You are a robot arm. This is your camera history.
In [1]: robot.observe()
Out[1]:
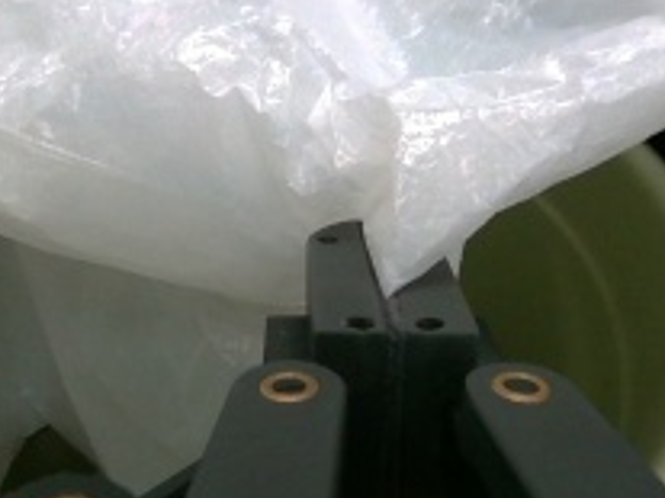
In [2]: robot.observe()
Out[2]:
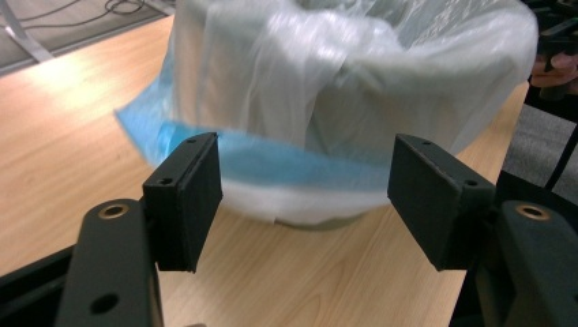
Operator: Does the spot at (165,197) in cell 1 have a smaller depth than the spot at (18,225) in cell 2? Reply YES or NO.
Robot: YES
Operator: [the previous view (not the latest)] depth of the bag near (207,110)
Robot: 107 millimeters
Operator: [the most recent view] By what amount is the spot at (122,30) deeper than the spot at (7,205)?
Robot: 1412 millimeters
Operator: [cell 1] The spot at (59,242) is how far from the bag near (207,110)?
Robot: 33 millimeters
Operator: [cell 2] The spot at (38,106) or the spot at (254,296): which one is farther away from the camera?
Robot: the spot at (38,106)
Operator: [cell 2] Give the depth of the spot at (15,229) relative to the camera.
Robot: 270 millimeters
